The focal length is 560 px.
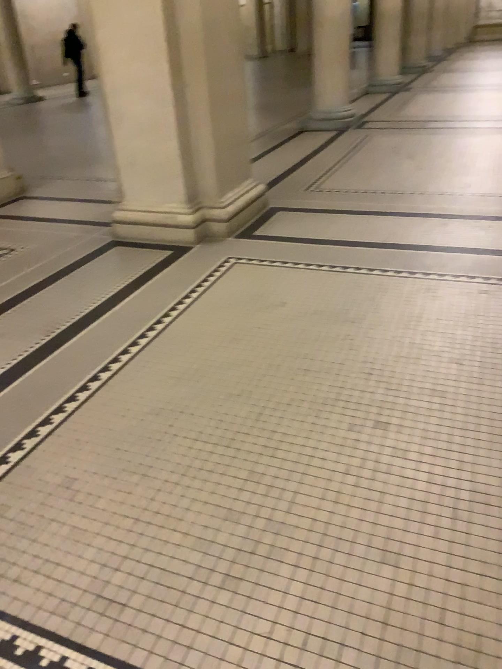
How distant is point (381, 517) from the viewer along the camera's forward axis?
1689mm

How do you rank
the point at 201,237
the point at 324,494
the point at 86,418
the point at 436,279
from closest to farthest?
the point at 324,494, the point at 86,418, the point at 436,279, the point at 201,237

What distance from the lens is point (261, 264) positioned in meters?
3.56

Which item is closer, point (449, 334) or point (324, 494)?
point (324, 494)

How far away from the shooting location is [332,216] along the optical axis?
4.24 m

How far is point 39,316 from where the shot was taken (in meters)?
3.13

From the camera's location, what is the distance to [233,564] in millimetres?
1578

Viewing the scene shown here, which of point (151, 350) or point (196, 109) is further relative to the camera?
point (196, 109)

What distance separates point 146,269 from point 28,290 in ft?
2.41

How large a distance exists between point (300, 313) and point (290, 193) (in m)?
2.14

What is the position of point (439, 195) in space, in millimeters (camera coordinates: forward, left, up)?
(4527, -1537, 1066)

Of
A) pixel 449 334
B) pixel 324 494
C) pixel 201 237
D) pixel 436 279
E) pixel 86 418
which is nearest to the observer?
pixel 324 494

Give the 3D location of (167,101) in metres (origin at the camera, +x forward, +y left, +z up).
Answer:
(3.78, 0.56, 1.53)

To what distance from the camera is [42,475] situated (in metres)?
1.96

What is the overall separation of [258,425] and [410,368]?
735mm

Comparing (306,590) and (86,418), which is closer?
(306,590)

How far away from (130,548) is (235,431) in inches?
23.7

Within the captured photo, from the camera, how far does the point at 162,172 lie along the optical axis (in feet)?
13.1

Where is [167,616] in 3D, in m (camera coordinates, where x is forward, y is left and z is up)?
(1.45, 0.22, -0.76)

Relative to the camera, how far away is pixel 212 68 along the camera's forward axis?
3.78 metres

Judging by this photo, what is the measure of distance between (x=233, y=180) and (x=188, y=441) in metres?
2.56

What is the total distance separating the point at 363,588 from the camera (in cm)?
148

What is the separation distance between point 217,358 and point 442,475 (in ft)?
3.74
